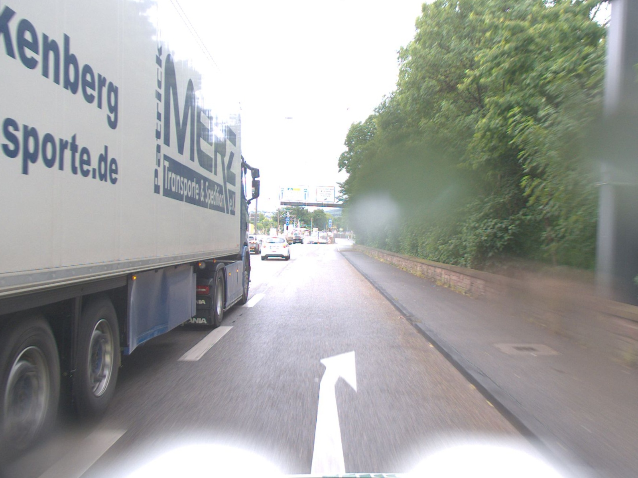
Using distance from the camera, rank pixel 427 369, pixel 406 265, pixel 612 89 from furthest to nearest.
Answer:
pixel 406 265 → pixel 612 89 → pixel 427 369

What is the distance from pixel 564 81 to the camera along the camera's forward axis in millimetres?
12742

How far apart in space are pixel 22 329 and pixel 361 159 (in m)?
58.0

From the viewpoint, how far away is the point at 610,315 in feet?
26.9

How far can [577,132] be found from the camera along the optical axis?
12.1 m

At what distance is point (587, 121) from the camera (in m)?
13.0

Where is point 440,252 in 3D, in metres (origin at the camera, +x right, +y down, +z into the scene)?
(4.47, 0.47, 23.51)

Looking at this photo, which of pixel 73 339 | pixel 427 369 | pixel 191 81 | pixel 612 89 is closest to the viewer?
pixel 73 339

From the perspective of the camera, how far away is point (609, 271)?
392 inches

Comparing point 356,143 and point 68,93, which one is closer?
point 68,93

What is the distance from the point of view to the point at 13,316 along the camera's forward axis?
11.5 ft

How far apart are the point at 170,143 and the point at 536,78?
33.1 feet

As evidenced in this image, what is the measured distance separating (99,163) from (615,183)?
7.98m

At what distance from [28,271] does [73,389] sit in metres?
1.36

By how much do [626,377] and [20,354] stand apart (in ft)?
18.8

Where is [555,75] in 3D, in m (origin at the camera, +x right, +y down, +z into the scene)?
(4.77, -3.16, 12.84)

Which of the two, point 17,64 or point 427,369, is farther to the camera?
point 427,369

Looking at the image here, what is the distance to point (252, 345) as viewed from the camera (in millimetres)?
9154

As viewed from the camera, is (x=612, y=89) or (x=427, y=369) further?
(x=612, y=89)

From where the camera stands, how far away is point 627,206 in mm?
9678

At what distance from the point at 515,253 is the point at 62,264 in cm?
1485

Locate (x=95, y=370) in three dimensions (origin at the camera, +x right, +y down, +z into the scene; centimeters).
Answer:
(-169, 95, 494)

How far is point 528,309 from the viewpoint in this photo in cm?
1151
